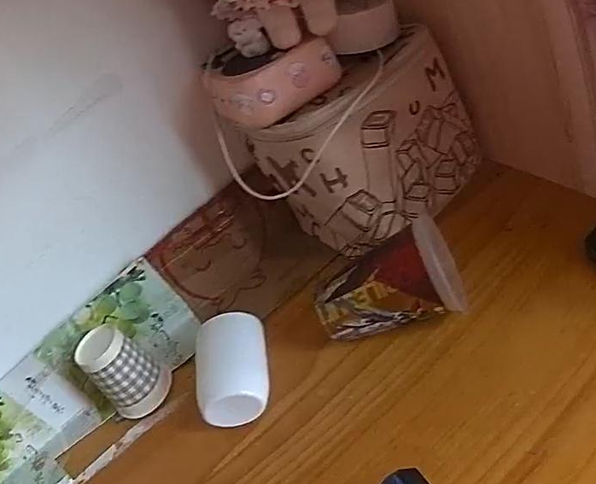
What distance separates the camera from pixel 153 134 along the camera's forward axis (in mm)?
495

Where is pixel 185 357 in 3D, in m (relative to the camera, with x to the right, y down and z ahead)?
(-0.117, 0.121, 0.535)

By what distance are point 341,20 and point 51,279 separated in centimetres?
37.1

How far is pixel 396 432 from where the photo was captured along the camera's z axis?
1.218 ft

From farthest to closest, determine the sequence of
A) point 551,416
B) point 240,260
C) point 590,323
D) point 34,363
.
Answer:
point 240,260 → point 34,363 → point 590,323 → point 551,416

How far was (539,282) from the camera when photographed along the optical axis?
41.1 cm

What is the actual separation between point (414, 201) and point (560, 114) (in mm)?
168

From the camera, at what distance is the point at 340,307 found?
422 mm

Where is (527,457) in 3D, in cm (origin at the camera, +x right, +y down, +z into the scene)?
(16.2, 13.3, 31.2)

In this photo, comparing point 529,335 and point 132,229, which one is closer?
point 529,335

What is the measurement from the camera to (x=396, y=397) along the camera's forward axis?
1.292 ft

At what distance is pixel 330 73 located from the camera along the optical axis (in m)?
0.450

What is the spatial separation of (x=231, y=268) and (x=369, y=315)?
0.710ft

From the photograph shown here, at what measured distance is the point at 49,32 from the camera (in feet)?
1.351

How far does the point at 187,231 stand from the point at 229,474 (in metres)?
0.253

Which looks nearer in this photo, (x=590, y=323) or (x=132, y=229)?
(x=590, y=323)

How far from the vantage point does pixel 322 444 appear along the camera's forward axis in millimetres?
390

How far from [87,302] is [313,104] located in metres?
0.299

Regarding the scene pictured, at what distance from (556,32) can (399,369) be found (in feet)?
0.985

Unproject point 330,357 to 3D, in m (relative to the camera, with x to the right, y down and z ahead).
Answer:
(0.030, 0.099, 0.453)

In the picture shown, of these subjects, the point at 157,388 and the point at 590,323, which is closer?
the point at 590,323

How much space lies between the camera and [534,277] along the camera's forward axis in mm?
417

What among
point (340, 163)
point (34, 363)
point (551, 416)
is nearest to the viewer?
point (551, 416)
